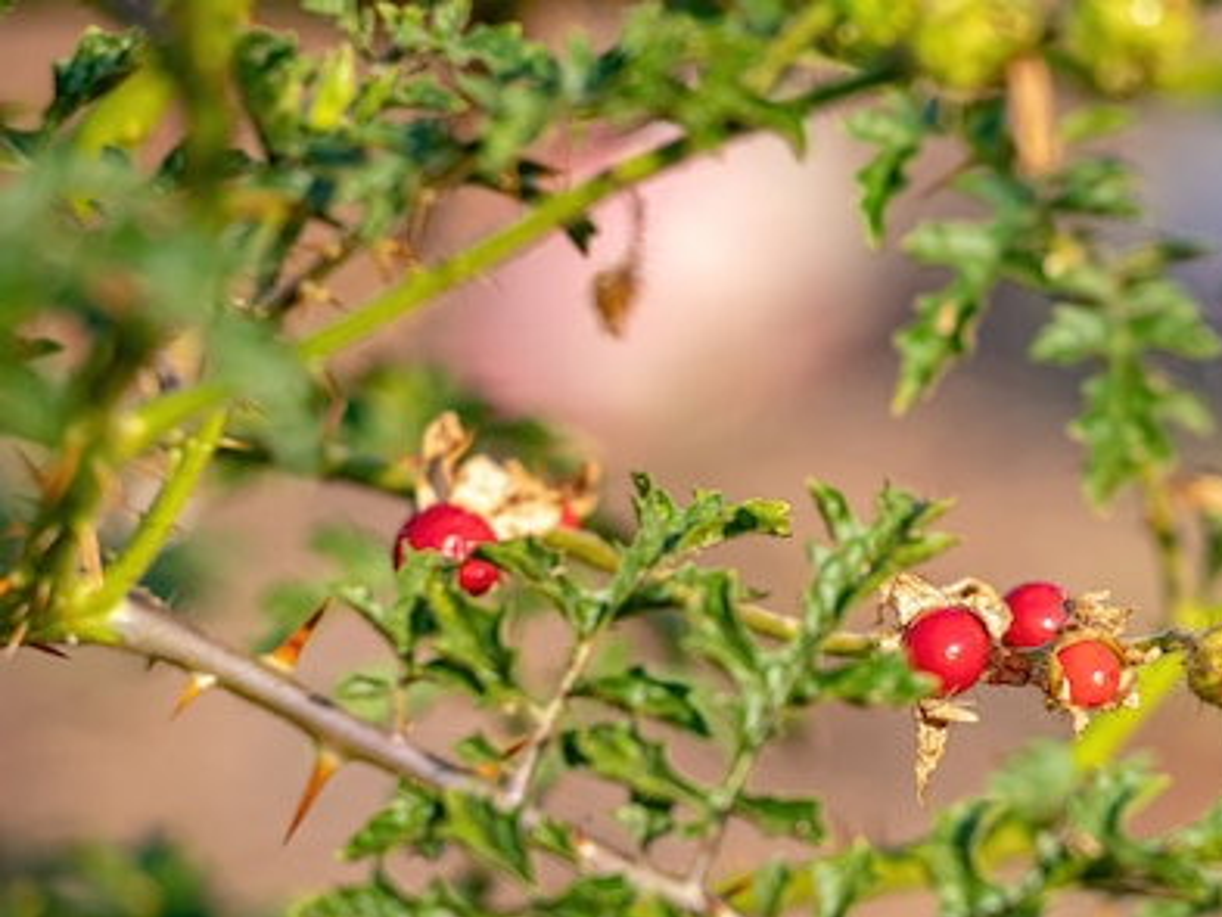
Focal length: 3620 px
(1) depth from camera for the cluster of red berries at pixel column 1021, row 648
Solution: It's 521 mm away.
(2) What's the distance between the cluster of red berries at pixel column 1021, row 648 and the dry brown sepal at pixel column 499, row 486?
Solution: Roughly 86 mm.
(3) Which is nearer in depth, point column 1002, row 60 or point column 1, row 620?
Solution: It's point column 1, row 620.
